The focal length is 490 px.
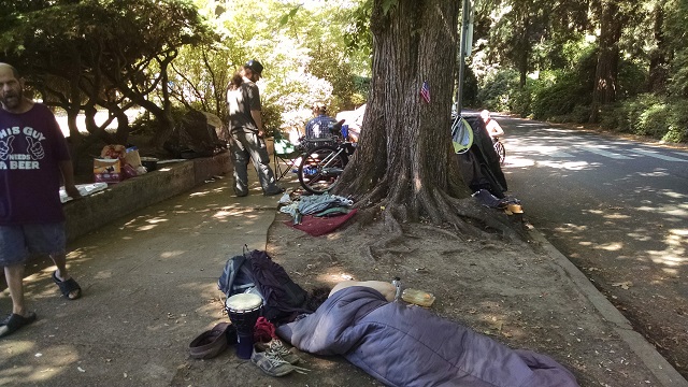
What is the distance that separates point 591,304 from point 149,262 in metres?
3.97

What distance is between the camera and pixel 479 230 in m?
5.59

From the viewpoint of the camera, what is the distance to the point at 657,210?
7254 mm

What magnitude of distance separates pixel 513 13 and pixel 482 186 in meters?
20.1

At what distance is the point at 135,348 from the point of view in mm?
3211

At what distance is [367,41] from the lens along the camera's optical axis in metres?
7.92

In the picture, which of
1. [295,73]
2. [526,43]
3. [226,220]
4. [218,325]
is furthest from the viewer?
[526,43]

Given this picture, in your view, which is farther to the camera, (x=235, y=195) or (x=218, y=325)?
(x=235, y=195)

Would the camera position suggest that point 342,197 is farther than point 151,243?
Yes

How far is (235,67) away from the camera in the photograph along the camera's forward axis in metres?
11.7

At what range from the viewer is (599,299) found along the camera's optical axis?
13.4 feet

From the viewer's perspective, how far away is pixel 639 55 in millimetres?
21219

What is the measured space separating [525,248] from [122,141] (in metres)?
7.58

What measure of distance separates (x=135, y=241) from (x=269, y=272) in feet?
7.76

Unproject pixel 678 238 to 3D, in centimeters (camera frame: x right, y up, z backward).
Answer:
(411, -55, -603)

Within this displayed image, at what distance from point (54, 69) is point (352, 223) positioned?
215 inches

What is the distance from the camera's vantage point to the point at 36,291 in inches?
160

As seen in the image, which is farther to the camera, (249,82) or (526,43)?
(526,43)

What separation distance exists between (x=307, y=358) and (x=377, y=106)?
159 inches

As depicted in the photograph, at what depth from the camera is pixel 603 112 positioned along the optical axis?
21328mm

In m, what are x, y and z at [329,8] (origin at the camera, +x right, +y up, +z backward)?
(-0.56, 7.21, -19.11)

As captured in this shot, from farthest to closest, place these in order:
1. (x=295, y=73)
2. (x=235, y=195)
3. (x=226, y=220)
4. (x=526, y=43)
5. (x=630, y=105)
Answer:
(x=526, y=43)
(x=630, y=105)
(x=295, y=73)
(x=235, y=195)
(x=226, y=220)

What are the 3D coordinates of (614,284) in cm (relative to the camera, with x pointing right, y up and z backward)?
(263, -88, -477)
